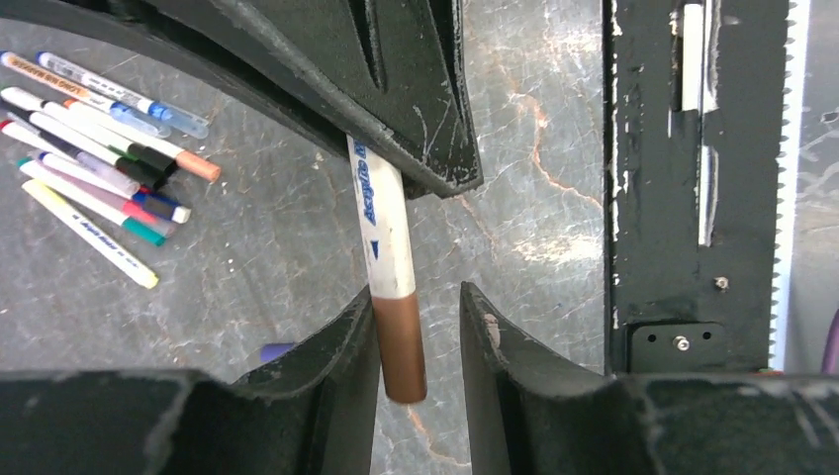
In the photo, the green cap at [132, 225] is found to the left of the gripper.
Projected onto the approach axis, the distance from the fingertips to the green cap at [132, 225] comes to 13.9 cm.
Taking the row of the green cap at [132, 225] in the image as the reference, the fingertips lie below it.
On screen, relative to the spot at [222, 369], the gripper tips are higher.
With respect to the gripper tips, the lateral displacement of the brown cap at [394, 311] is 0.6 cm left.
